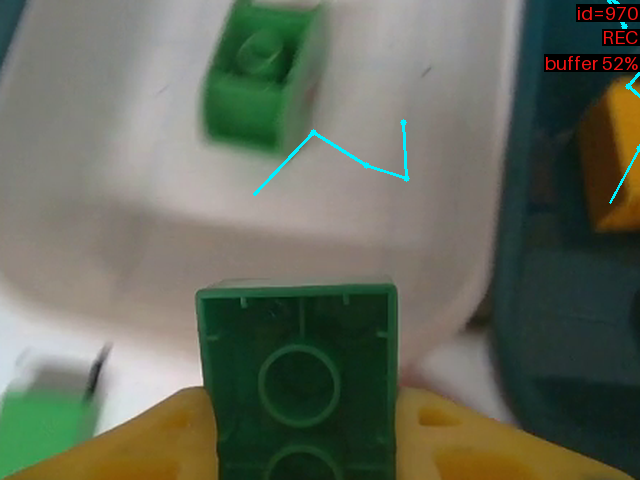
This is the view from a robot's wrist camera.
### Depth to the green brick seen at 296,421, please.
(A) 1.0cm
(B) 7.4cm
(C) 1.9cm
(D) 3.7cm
B

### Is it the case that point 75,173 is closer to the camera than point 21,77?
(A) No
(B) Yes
A

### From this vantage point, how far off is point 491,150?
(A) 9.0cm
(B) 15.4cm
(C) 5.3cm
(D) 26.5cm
B

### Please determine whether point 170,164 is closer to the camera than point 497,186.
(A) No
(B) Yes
A

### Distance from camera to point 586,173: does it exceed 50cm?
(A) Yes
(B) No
B

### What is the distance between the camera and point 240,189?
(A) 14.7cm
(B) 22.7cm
B

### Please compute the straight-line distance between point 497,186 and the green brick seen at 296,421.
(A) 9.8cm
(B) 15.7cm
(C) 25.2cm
A

